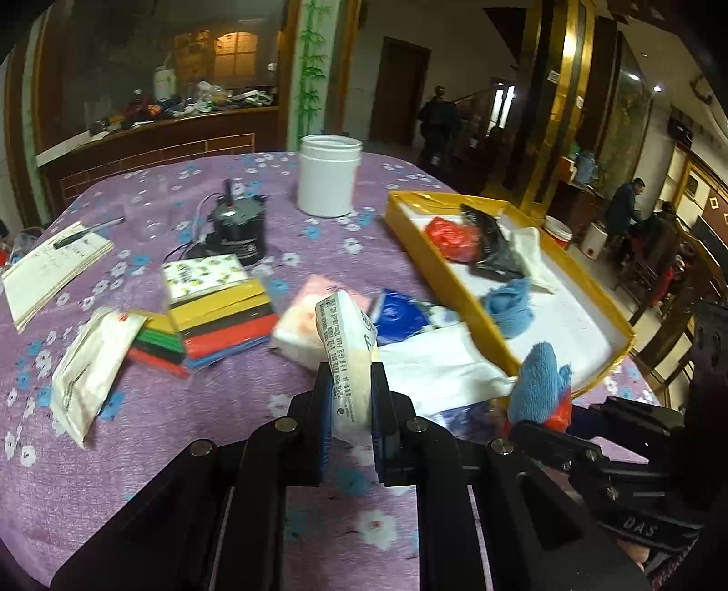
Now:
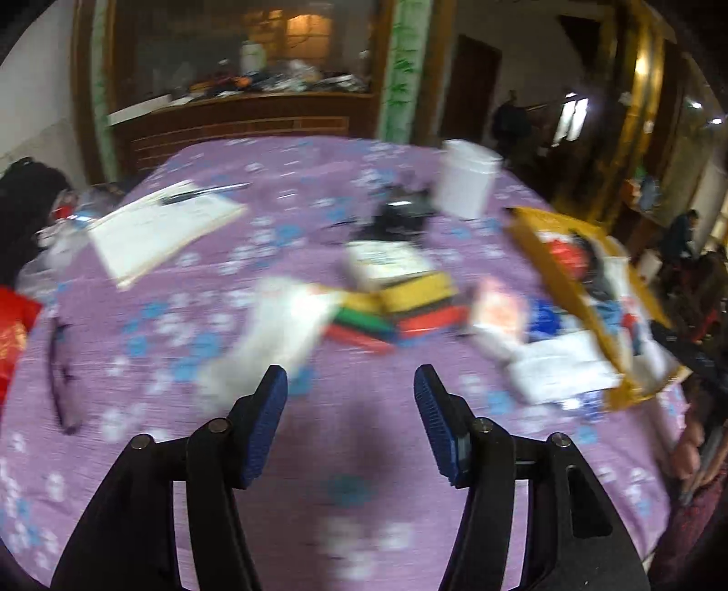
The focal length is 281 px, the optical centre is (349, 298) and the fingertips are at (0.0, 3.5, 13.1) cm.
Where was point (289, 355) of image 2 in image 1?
[97, 381]
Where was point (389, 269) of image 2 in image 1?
[195, 285]
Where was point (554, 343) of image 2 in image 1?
[400, 347]
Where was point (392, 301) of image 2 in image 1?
[179, 319]
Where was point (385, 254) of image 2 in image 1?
[195, 271]
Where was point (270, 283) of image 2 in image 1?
[97, 314]
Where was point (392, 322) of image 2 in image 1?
[183, 341]
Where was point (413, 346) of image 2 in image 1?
[210, 365]
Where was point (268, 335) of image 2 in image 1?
[73, 362]
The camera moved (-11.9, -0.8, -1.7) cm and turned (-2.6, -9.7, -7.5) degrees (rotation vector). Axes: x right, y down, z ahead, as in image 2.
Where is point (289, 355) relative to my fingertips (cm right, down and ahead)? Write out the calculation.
Match in image 1: (97, 381)
Lens distortion: too large to triangulate
Depth by eye ≈ 18.0 cm
Right of the camera ≈ -4.0 cm
Down from the camera ≈ 3.8 cm
From the fingertips = (right, down, depth) - fingertips = (-4.0, 3.8, 18.0) - (0.0, 3.5, 13.1) = (-4.0, 0.3, 4.9) cm
Between the fingers? no
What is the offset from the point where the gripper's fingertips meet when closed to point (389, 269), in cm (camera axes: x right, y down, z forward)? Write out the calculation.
Match in image 1: (195, 285)
Lens distortion: too large to triangulate
Depth by eye ≈ 22.8 cm
Right of the camera = (x - centre x) × depth / focal length = (389 - 349) × 22.8 / 281 = 3.2 cm
Down from the camera = (y - centre y) × depth / focal length = (269 - 298) × 22.8 / 281 = -2.4 cm
From the fingertips = (right, down, depth) - fingertips = (3.2, -2.4, 22.8) - (0.0, 3.5, 13.1) = (3.2, -5.9, 9.7) cm
Between the fingers? no
